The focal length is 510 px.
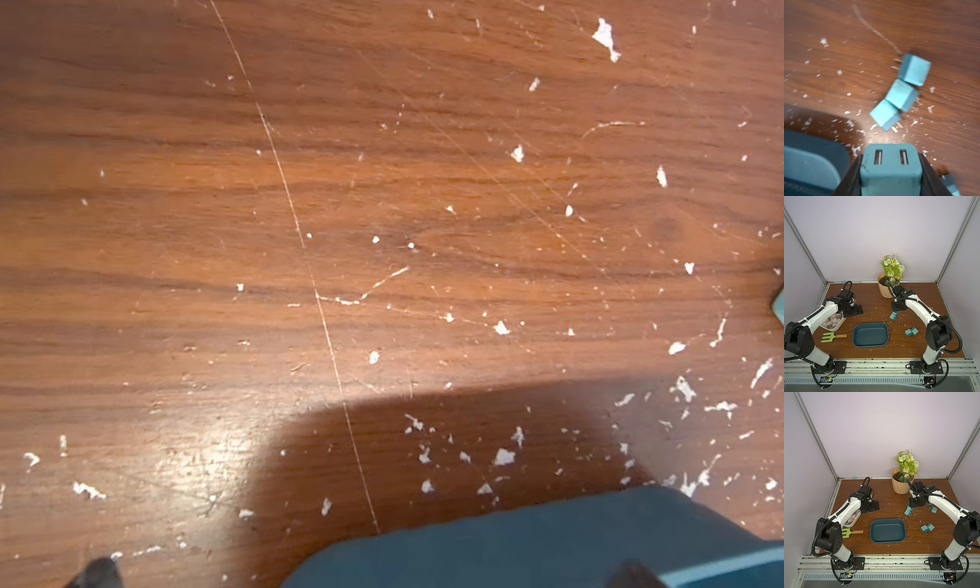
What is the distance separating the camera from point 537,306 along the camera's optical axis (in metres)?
0.222

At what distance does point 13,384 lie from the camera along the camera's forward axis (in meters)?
0.158

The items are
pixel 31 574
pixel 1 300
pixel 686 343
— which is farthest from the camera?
pixel 686 343

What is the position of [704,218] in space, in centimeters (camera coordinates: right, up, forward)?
(14.1, 3.3, 24.0)

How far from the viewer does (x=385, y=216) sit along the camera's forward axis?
0.188 m

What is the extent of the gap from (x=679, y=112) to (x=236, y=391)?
209mm

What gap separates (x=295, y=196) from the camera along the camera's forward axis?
175mm

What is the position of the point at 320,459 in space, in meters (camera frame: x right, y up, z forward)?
(-0.029, -0.061, 0.204)

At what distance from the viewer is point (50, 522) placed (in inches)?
6.84

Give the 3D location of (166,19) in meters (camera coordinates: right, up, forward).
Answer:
(-0.068, 0.078, 0.147)

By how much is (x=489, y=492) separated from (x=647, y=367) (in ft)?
0.306

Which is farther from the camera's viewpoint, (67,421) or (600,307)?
(600,307)

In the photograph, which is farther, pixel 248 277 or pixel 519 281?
pixel 519 281

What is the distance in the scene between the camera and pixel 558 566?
0.644ft

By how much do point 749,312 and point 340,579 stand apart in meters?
0.227

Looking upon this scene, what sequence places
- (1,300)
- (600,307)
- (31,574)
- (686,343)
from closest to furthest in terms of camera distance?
(1,300) < (31,574) < (600,307) < (686,343)

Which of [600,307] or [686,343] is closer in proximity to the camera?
[600,307]

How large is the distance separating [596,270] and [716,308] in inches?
2.97

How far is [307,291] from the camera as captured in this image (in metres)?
0.185

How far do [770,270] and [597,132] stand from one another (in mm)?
125

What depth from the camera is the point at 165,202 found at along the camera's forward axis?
161 mm

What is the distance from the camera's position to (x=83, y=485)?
17.5 cm

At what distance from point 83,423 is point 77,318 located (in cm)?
3.5
